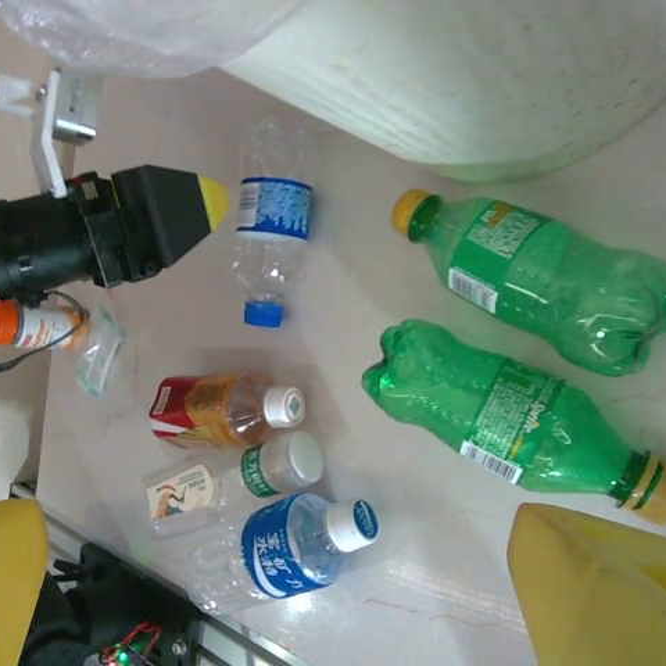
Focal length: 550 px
Input: Assuming identical actual sizes, which would cover more pixels: the white-capped bottle at pixel <192, 493> or the green bottle at pixel <515, 419>?
Output: The green bottle
Input: After trading the spots of the green bottle at pixel <515, 419> and the blue Pocari Sweat bottle at pixel <280, 554>, which way would the green bottle at pixel <515, 419> have moved in the picture, right or left?
Output: Left
Input: To move the white-capped bottle at pixel <192, 493> toward the middle of the image, do I slide it right or left?
Output: Right
Input: To crop this photo so the green bottle at pixel <515, 419> is cut out but the blue Pocari Sweat bottle at pixel <280, 554> stays in, which side should be trimmed: left or right?
Output: Right
Input: If a robot cleared objects in order of distance from the camera, nearest first, would the white-capped bottle at pixel <192, 493> be cleared before the green bottle at pixel <515, 419>?
Output: No
Input: If the arm reached for the image centre instead of the white-capped bottle at pixel <192, 493>, which way would it need to shift to reach the white-capped bottle at pixel <192, 493>, right or left?
Output: Left
